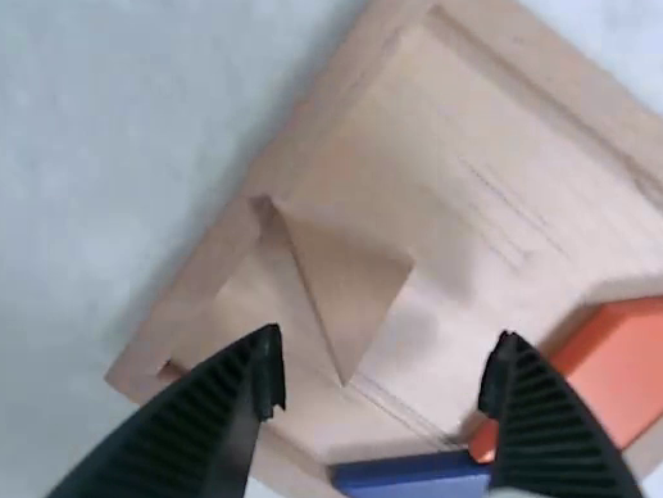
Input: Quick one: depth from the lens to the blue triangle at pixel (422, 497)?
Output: Estimated at 142 mm.
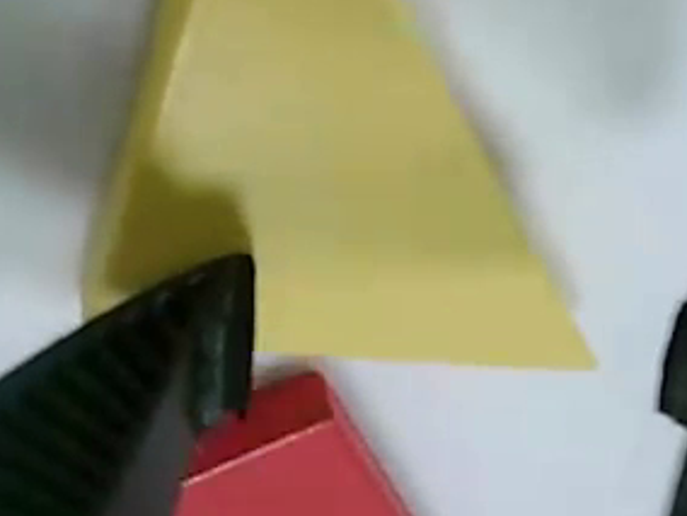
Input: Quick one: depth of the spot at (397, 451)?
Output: Estimated at 154 mm.
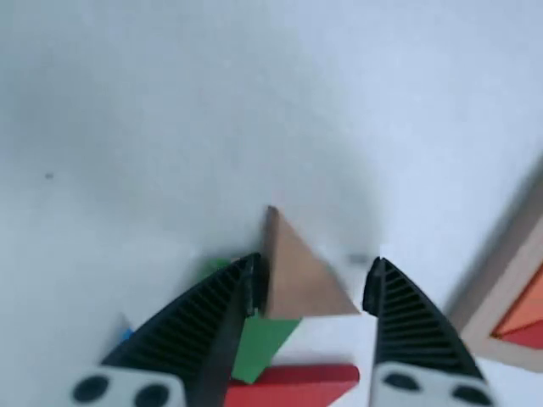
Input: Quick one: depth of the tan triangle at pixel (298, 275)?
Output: Estimated at 126 mm.
